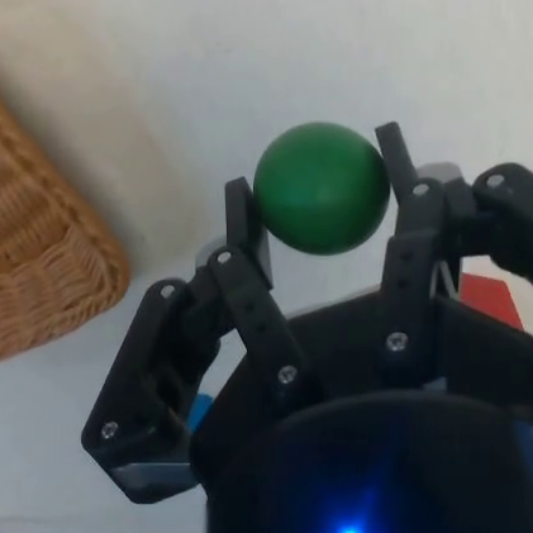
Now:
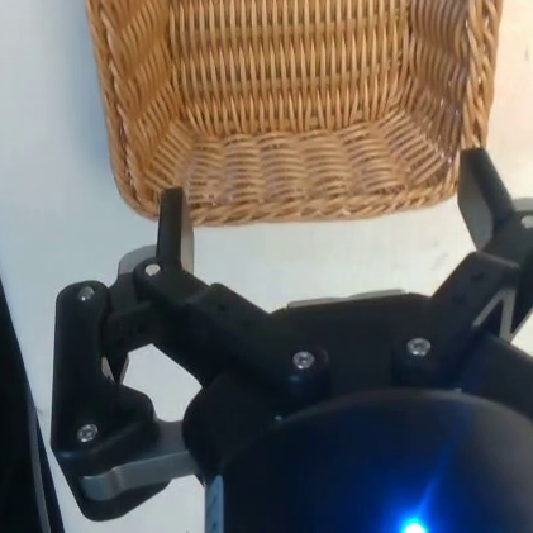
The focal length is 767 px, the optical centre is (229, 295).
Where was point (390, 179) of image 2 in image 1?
[77, 290]
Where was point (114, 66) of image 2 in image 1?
out of view
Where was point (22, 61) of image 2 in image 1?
out of view
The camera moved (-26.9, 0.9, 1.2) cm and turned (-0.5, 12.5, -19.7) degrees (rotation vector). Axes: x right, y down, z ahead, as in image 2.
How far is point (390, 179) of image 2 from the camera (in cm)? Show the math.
Same point in image 1: (77, 290)
Lens distortion: small
With the camera's turn undone = (77, 290) rotated by (0.5, -12.5, 19.7) degrees = (-92, 198)
Parallax in x = -92 - 390 = -482 px
Pixels from centre = -92 - 229 = -321 px
Depth = (focal length * move right - pixels from centre * move ahead) / parallax = (767 * (-26.9) - (-321) * 1.2) / (-482) = (-20632.3 - (-385.2)) / (-482) = -20247.1 / (-482) = 42.0 cm
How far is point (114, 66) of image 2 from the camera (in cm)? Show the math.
Same point in image 1: out of view, so can't triangulate
Depth by eye ~ 37.0 cm
